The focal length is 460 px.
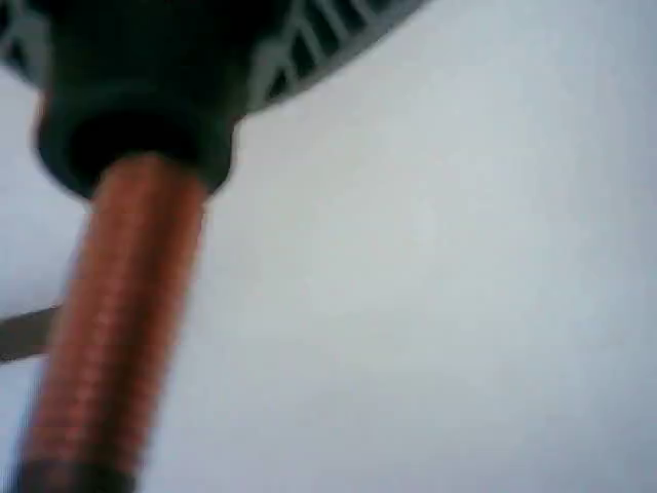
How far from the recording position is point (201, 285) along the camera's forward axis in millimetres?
231

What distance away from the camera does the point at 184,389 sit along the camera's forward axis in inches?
7.94

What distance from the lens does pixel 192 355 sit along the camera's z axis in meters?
0.211

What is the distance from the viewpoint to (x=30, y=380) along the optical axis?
0.186 metres

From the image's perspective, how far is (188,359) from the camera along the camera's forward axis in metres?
0.209

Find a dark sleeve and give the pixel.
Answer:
(134, 114)
